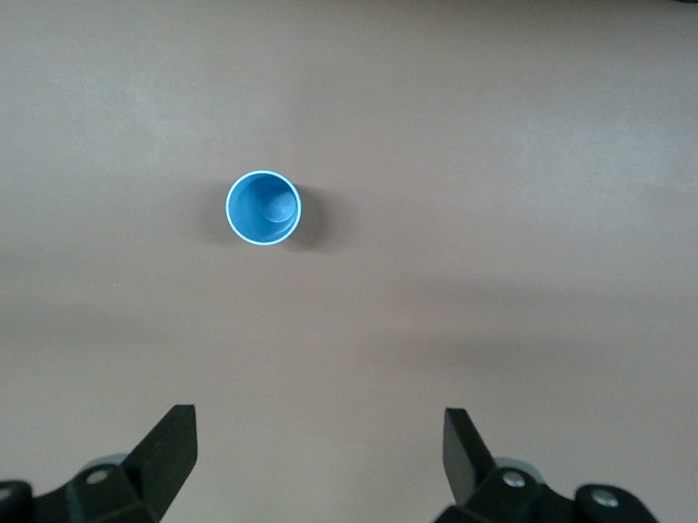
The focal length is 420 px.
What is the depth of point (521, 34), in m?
0.515
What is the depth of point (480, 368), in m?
0.590
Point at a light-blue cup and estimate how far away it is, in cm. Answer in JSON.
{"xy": [263, 204], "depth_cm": 54.4}
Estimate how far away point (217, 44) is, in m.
0.509
